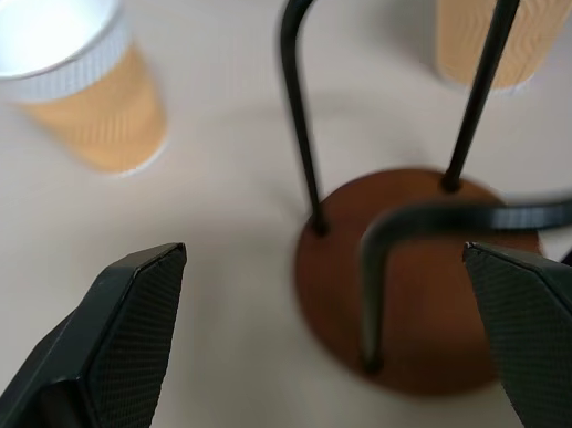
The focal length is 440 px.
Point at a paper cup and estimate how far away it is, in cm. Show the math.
Position in the image: (52, 40)
Edge pixels: (37, 120), (122, 14)
Size in pixels = sqrt((122 - 37)^2 + (120 - 14)^2) = 136 px
True size: about 6.5 cm
Distance = focal length * true size / size in pixels = 440 * 6.5 / 136 = 21.0 cm
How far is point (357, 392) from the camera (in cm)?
17.0
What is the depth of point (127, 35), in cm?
20.6
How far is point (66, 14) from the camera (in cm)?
22.3
